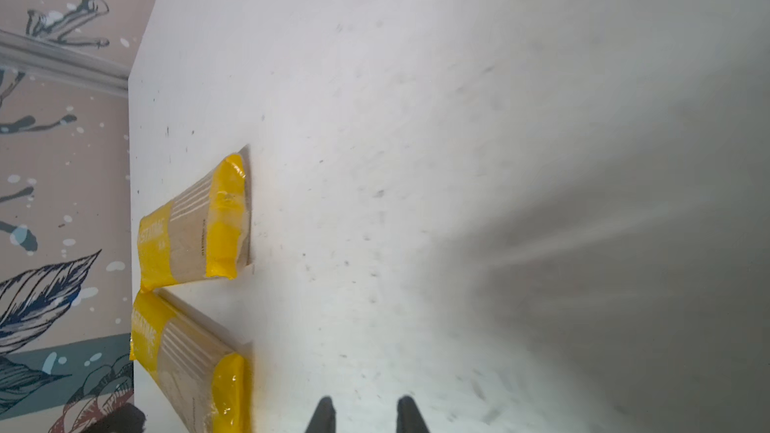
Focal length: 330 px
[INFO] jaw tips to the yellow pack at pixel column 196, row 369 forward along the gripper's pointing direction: 13 cm
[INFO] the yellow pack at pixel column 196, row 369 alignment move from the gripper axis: left by 13 cm, down by 13 cm
